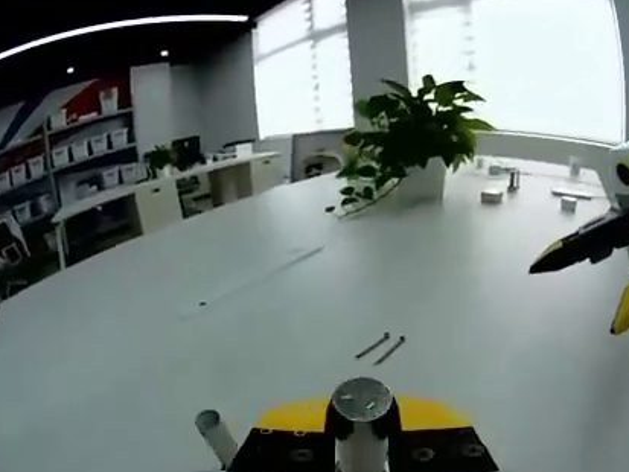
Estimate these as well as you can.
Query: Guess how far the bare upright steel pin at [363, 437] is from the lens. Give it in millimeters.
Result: 90 mm or so.
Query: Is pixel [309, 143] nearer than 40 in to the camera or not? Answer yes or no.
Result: No.
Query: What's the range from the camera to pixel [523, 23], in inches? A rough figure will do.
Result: 64 in from the camera.
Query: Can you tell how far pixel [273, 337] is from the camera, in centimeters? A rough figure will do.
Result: The depth is 37 cm.
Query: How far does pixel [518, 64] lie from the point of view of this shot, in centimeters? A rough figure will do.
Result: Roughly 179 cm.
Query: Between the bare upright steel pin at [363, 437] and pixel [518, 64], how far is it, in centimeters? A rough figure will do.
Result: The distance is about 261 cm.
